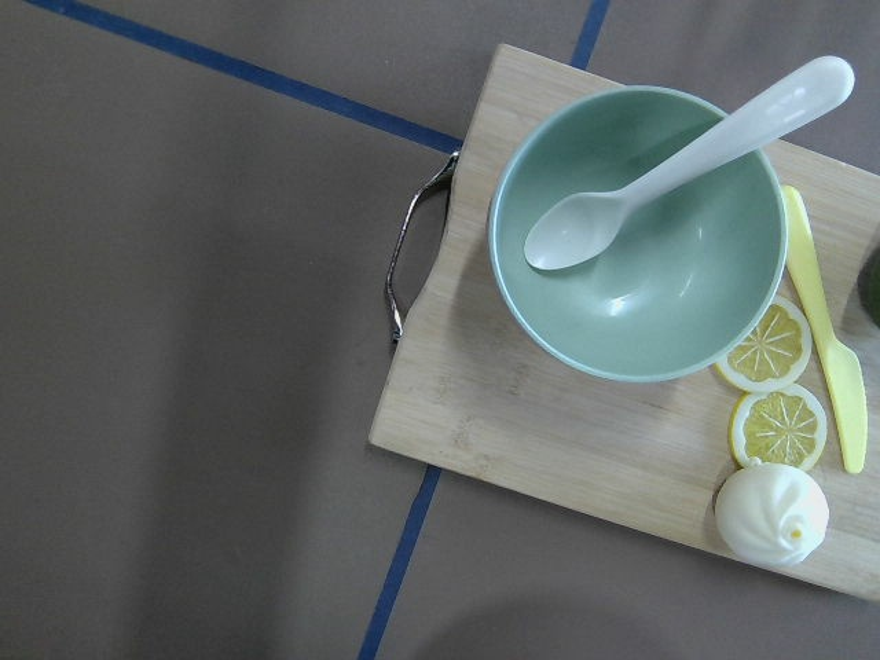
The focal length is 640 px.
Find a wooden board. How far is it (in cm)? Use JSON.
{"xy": [477, 404], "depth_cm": 36.6}
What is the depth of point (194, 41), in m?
0.36
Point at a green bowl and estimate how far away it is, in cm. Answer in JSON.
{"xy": [649, 312], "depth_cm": 33.7}
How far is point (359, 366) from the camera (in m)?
0.37
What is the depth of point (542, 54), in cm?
36.7
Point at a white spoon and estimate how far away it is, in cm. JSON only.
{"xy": [582, 226], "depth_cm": 32.7}
